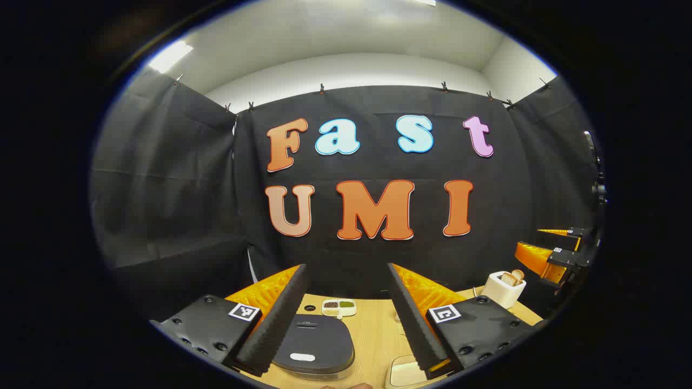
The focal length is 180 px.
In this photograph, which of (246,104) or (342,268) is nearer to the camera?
(342,268)

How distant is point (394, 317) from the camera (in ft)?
1.827

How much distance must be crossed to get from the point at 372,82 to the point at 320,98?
368 millimetres

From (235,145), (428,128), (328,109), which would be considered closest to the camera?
(428,128)

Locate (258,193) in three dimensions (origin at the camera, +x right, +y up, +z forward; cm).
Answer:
(-59.1, 1.4, 106.9)

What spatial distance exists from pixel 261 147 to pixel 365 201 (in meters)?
0.813

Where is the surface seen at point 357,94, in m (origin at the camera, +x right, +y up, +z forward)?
(0.072, 0.687, 0.871)

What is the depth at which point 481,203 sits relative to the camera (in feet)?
2.136

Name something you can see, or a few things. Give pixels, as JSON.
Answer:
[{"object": "table", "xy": [372, 335]}, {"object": "white chopstick holder", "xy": [502, 289]}, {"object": "rice cooker", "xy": [313, 337]}]

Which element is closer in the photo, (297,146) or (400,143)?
(400,143)

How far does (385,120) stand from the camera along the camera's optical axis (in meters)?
0.816

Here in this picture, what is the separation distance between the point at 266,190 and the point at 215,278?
72.3 cm

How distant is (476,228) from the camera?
648 mm

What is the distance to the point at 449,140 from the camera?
2.400 ft

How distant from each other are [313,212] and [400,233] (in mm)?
462

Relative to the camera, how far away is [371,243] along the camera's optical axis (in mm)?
801

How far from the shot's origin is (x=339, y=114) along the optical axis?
89.6cm

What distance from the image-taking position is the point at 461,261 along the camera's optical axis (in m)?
0.657
